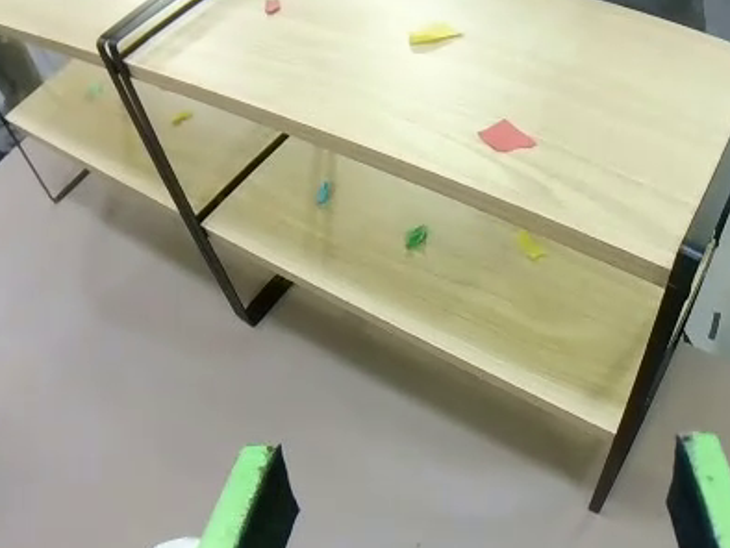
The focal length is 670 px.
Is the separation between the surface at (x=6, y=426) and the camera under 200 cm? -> yes
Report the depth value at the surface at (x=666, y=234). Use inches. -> 11.0 in
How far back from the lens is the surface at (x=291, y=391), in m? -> 0.653 m
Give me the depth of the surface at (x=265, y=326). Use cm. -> 70.7 cm
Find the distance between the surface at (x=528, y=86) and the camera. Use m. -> 0.353 m
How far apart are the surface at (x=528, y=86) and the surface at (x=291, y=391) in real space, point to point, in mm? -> 407 mm
